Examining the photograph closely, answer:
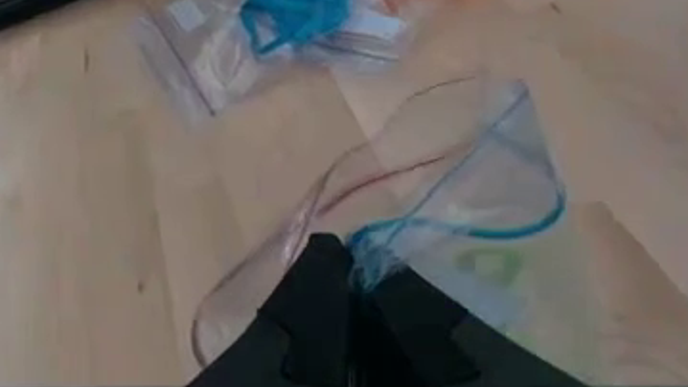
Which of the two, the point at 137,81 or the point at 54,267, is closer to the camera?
the point at 54,267

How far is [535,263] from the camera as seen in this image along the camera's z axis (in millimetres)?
292

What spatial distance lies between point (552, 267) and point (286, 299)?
9.17 inches

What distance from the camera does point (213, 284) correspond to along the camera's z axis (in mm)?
318

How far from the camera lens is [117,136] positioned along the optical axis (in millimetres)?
412

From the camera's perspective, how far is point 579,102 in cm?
34.9

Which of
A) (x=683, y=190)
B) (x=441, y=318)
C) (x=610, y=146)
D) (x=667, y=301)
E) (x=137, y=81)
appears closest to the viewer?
(x=441, y=318)

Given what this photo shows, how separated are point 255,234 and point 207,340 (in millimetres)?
63

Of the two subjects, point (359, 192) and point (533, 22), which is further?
point (533, 22)

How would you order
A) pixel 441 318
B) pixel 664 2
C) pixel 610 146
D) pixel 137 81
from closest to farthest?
pixel 441 318 < pixel 610 146 < pixel 664 2 < pixel 137 81

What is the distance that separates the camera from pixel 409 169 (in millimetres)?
341

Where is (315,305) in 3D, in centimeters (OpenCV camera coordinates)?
(-0.4, 1.4, 7.7)

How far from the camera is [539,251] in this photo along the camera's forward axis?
0.295 metres

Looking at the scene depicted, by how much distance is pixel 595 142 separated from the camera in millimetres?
329

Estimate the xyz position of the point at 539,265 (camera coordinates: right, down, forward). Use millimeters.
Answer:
(88, 32, 291)

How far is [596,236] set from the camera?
0.295 m

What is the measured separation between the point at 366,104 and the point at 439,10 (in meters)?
0.101

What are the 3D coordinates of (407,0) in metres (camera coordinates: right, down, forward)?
(0.043, -0.134, 0.428)

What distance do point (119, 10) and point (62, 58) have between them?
0.228 feet

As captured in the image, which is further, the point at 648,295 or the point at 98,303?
the point at 98,303

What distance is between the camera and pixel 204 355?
293 millimetres

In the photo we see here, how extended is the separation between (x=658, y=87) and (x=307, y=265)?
1.032ft

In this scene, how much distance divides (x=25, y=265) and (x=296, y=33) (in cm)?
22.7
